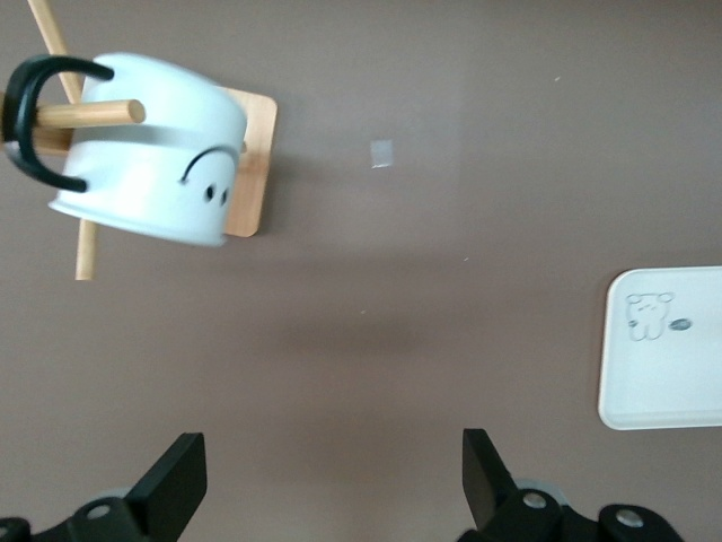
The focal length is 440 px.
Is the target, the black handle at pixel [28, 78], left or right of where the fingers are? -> Left.
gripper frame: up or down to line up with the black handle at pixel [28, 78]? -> Up.
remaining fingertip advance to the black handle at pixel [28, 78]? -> About 3.5cm.
